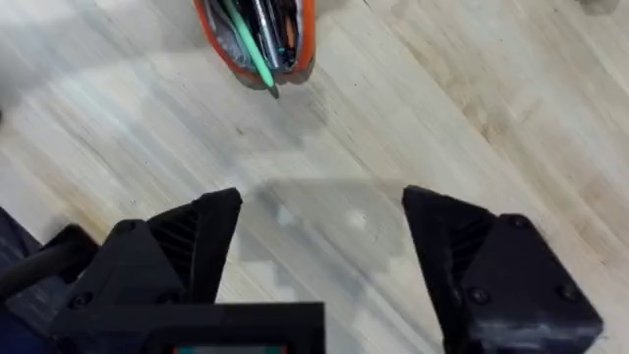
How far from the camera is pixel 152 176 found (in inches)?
15.72

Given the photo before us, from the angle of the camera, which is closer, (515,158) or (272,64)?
(272,64)

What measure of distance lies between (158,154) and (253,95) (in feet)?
0.405

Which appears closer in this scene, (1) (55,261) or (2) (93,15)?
(1) (55,261)

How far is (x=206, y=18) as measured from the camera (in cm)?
31.6

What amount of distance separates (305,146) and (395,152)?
0.355 ft

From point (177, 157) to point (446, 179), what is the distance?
0.316 m

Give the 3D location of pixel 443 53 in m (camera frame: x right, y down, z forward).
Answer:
(0.150, -0.142, 0.431)

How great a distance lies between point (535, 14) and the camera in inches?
17.41

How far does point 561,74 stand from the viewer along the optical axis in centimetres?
44.9

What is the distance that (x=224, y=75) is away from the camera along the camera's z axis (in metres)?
0.404

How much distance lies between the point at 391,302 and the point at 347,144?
199 mm

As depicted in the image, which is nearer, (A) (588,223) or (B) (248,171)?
(B) (248,171)

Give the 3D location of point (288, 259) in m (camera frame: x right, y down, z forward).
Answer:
(-0.035, 0.102, 0.419)

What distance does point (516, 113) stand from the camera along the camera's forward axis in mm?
444

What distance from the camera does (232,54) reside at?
342mm

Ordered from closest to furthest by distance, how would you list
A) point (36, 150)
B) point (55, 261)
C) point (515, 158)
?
point (55, 261)
point (36, 150)
point (515, 158)

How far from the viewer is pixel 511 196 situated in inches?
17.61

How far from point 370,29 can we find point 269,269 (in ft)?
0.998

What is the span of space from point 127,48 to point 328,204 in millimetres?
281

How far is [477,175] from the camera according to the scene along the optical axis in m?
0.441

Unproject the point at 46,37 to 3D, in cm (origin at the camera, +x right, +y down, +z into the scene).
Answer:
(-28.9, -14.3, 38.2)

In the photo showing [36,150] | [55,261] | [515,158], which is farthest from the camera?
[515,158]
